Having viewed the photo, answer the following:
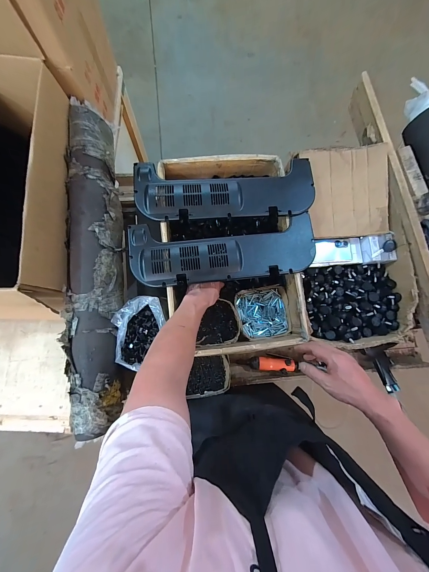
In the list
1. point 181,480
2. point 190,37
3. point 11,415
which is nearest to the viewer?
point 181,480

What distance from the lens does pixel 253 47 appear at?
169.5 centimetres

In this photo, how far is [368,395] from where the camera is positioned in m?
0.413

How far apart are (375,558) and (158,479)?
20.4 cm

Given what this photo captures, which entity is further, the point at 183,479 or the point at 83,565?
the point at 183,479

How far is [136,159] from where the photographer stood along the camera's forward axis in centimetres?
125.6

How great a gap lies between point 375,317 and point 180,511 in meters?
0.705

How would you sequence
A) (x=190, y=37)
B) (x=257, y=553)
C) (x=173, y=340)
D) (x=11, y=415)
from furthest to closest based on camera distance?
(x=190, y=37) > (x=11, y=415) > (x=173, y=340) > (x=257, y=553)

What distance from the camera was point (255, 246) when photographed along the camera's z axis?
608mm

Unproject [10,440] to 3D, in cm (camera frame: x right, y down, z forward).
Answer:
(-112.2, 84.8, 128.6)

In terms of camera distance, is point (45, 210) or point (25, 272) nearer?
point (25, 272)

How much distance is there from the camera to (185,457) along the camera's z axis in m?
0.265

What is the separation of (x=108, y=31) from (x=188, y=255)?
7.646 ft

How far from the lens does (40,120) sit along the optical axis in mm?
525

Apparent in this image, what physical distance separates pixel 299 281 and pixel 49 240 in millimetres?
619

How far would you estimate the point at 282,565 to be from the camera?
0.608 feet

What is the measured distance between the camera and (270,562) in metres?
0.184

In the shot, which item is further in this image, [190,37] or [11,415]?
[190,37]

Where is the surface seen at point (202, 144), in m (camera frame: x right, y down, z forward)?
(-0.079, -0.943, 1.553)

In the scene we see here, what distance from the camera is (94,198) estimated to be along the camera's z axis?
23.21 inches

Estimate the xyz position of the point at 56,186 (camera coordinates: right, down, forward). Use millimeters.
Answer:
(-388, -246, 575)

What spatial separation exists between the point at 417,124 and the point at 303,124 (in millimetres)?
1258

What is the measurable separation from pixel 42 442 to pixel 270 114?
2677 mm
